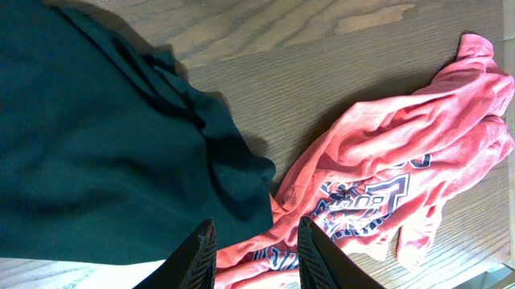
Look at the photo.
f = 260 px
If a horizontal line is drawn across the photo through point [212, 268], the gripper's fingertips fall above it.
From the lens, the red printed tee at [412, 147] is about 33.6 cm away.
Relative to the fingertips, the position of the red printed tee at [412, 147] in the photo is higher.
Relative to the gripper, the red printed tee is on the right.
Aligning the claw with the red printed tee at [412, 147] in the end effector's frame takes 20.2 cm right and 7.3 cm down.
